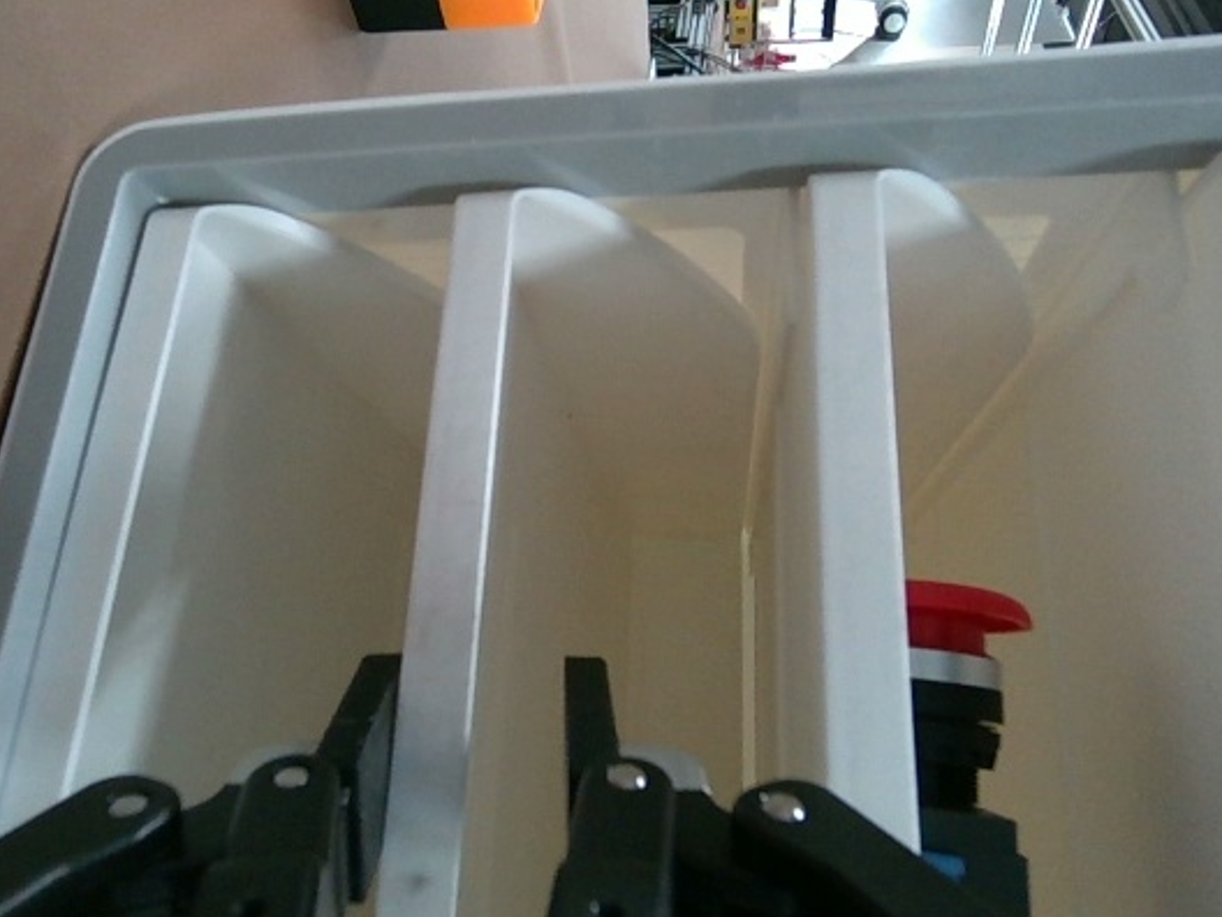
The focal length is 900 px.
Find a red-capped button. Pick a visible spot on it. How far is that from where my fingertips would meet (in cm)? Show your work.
Where the fingertips would meet: at (483, 738), depth ≈ 16.4 cm
Red-capped button: at (952, 619), depth ≈ 15.5 cm
Forward = object depth - fingertip depth = 15.5 - 16.4 = -0.9 cm
Right of the fingertips ≈ 8.2 cm
Down from the fingertips ≈ -2.4 cm
Straight-line distance = √(forward² + right² + down²) = √((-0.9)² + 8.2² + (-2.4)²) = 8.6 cm
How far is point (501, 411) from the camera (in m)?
0.16
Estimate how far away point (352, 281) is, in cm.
20.1
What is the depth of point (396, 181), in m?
0.18
